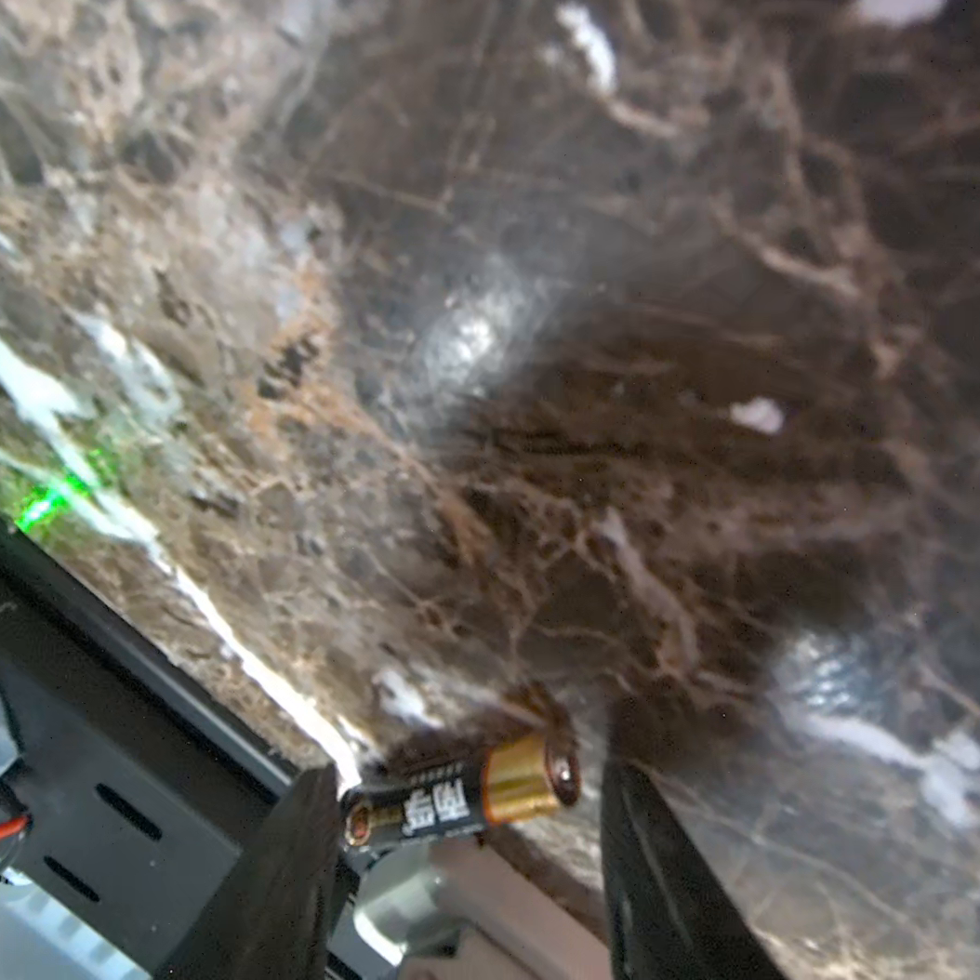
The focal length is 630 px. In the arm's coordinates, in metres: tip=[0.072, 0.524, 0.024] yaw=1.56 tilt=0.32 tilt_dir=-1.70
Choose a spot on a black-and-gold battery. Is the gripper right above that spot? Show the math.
Black-and-gold battery: pixel (456, 801)
Spot straight below the gripper: (462, 790)
Error right in the picture: about -0.001 m
Error up in the picture: about -0.002 m
Picture right, in the arm's axes = (cos(yaw), sin(yaw)) = (cos(1.56), sin(1.56)) = (0.011, 1.000)
Picture up, in the arm's axes = (-sin(yaw), cos(yaw)) = (-1.000, 0.011)
Move = error right * picture right + error up * picture up = -0.001 * (0.011, 1.000) + (-0.002) * (-1.000, 0.011) = (0.002, -0.001) m
Goal = tip + move = (0.072, 0.524) + (0.002, -0.001) = (0.074, 0.523) m
Length of the move = sqrt(0.002^2 + (-0.001)^2) = 0.002 m
Lined up (within 0.02 m)? 0.002 < 0.02, so yes
